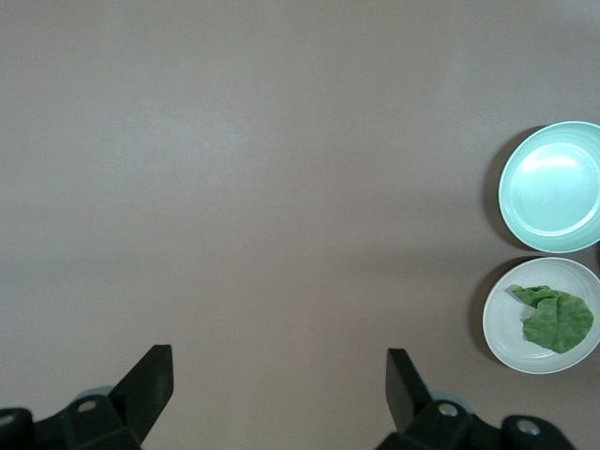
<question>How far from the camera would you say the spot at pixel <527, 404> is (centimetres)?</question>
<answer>62.8 cm</answer>
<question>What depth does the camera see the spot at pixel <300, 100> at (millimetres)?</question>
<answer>555 mm</answer>
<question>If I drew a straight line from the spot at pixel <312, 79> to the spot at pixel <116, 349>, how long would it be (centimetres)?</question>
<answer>55.6 cm</answer>
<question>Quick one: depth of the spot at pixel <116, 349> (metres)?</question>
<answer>0.625 m</answer>
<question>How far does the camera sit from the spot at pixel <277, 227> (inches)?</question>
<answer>23.1 in</answer>
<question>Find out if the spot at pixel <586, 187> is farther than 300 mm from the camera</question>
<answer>yes</answer>
